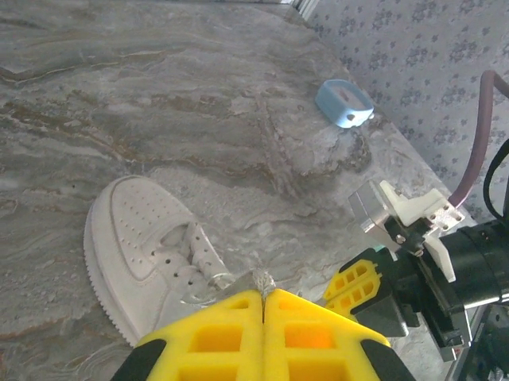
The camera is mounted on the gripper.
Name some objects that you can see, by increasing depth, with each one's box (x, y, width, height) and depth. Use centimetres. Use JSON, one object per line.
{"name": "white shoe", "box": [84, 176, 143, 169], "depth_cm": 24.8}
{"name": "light blue plastic box", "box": [315, 79, 59, 50], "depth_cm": 53.7}

